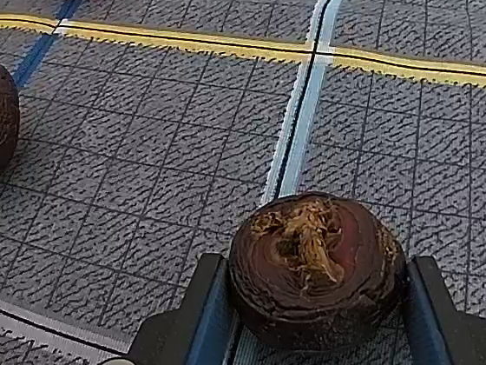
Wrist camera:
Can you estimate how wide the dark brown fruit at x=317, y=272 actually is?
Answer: 3.7 centimetres
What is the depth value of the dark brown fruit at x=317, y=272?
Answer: 10.4 centimetres
